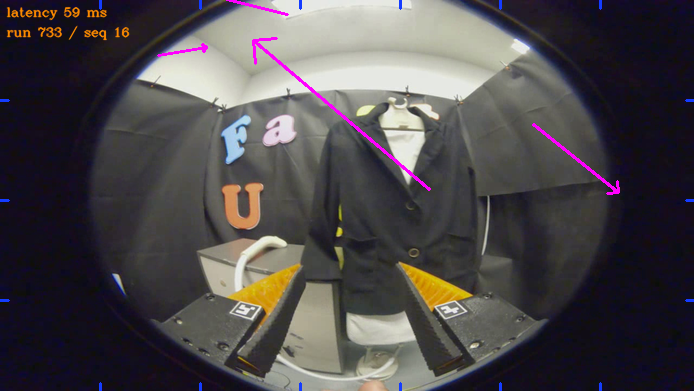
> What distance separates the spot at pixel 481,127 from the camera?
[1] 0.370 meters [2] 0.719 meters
2
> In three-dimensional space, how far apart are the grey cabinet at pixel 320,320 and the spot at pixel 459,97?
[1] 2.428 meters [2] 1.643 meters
2
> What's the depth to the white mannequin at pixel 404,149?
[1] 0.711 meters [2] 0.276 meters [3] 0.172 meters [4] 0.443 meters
4
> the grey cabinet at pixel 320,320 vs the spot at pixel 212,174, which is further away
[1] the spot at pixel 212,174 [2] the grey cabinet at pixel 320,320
1
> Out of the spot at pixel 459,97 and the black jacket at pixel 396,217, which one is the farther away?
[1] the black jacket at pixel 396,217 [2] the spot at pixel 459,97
2
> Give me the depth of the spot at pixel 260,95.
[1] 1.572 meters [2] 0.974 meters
2
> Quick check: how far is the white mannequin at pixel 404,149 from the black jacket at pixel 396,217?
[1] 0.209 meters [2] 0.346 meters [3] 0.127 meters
1
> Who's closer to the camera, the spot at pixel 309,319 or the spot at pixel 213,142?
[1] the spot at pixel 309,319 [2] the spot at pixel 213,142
1
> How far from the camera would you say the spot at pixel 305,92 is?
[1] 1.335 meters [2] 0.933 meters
2
